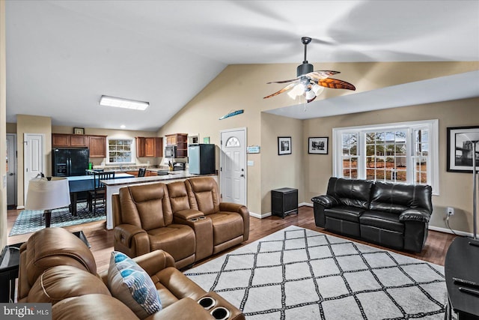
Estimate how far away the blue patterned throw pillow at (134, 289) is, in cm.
122.3
